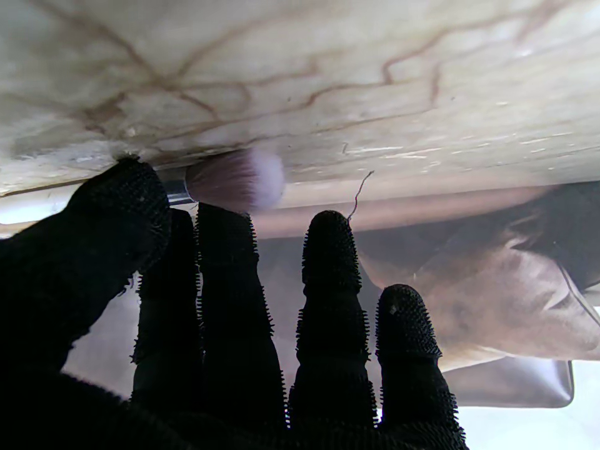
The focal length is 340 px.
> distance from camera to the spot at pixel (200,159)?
9.7cm
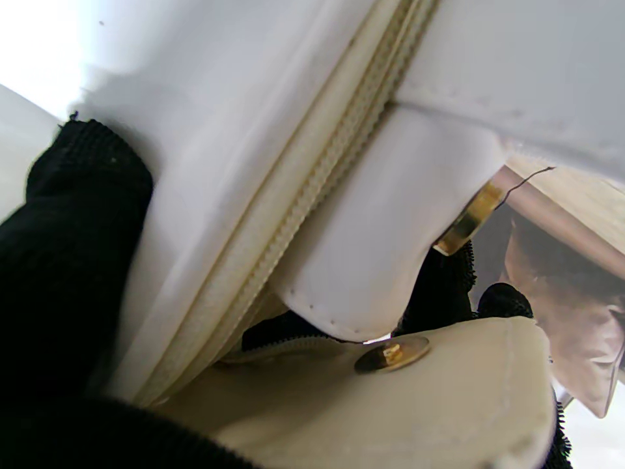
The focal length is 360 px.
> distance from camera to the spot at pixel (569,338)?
40.8cm
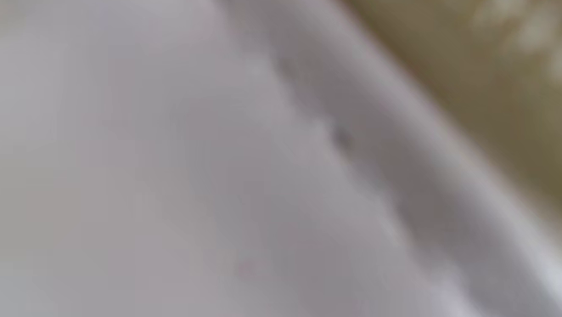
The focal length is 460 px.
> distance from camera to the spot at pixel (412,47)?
6.5cm
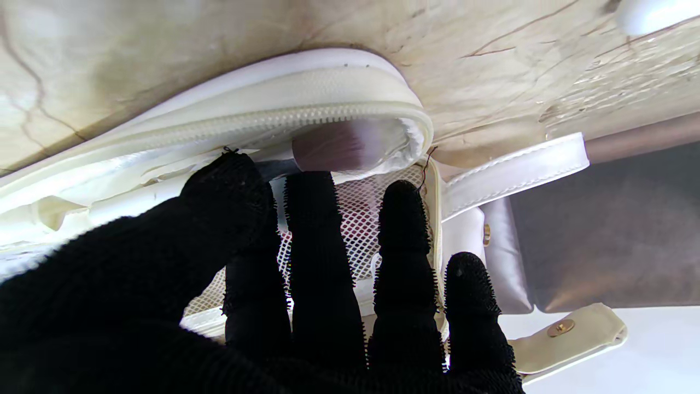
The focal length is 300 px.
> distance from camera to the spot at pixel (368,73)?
7.8cm
